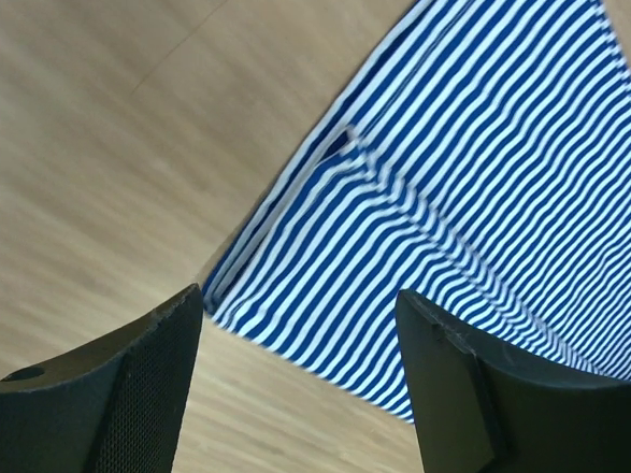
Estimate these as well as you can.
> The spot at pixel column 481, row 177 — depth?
about 10.2 inches
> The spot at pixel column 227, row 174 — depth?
about 8.0 inches
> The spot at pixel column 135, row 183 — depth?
about 7.5 inches
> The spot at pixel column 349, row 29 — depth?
about 8.0 inches
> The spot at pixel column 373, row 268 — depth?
about 9.8 inches
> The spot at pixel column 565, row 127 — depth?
about 10.7 inches
